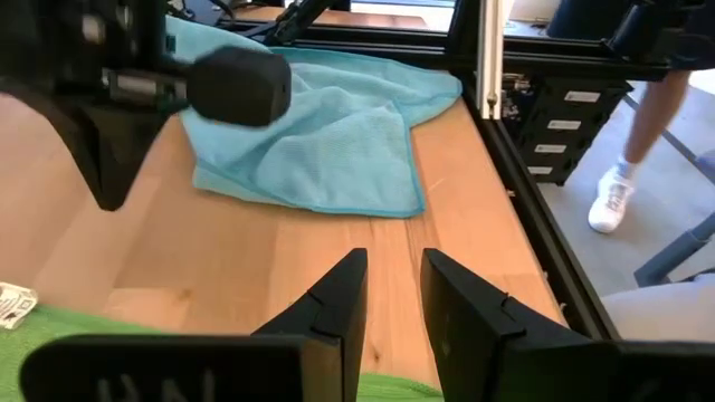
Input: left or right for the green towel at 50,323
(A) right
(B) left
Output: B
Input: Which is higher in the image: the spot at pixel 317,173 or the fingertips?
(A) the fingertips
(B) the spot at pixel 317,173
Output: B
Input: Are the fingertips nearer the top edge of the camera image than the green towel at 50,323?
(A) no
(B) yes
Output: B
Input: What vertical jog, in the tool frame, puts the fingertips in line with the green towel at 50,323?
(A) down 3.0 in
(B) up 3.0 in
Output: A
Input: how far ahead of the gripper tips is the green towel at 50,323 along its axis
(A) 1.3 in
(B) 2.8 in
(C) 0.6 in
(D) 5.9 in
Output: B
